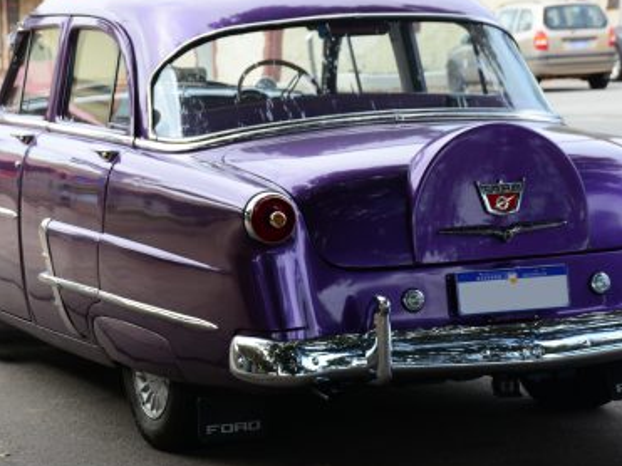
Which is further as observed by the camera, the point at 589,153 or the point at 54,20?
the point at 54,20

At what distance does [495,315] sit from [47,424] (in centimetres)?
214

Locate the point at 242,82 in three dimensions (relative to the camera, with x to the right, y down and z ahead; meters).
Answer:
(-0.26, -0.57, 6.65)

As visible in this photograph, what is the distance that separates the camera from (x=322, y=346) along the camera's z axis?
17.7 ft

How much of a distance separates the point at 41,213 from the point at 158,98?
0.72 meters

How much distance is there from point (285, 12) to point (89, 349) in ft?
4.84

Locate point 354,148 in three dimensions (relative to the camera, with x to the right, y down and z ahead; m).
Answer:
(0.15, -0.28, 5.88)

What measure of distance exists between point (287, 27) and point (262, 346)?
5.61ft

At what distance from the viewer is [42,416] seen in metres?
7.09

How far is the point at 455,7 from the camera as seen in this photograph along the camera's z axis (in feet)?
23.1

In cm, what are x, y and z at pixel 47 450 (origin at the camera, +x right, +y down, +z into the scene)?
(-97, 80, 651)

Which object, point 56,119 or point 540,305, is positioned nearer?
point 540,305

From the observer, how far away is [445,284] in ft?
18.4

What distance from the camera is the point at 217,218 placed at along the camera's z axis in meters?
5.56

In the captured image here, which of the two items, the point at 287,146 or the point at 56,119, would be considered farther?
the point at 56,119

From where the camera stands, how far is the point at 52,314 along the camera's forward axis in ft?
22.3

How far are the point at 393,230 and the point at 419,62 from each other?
1474 mm

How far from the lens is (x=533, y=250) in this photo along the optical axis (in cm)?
572

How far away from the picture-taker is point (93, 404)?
23.8 feet

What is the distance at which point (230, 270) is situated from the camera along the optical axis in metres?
5.50

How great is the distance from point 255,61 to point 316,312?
1.54 metres
